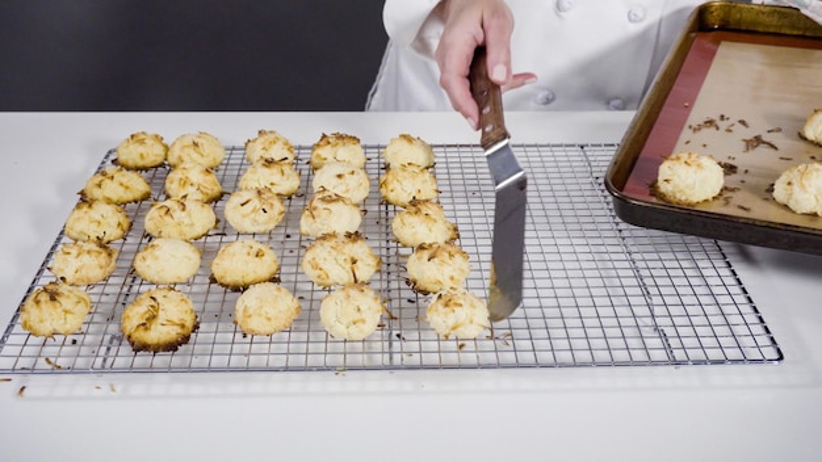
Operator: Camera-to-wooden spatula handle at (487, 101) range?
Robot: The camera's distance to the wooden spatula handle at (487, 101) comes out to 104.1 cm.
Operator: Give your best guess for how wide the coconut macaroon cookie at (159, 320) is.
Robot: The width of the coconut macaroon cookie at (159, 320) is 5.7 cm.
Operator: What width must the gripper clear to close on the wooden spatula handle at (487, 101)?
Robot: Width-wise, the wooden spatula handle at (487, 101) comes in at 2.0 cm.
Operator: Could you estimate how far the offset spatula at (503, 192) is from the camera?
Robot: Looking through the camera, the offset spatula at (503, 192) is about 94.4 cm away.
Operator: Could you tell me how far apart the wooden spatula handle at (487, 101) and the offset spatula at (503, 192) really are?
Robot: The direct distance between the wooden spatula handle at (487, 101) and the offset spatula at (503, 192) works out to 12.3 cm.
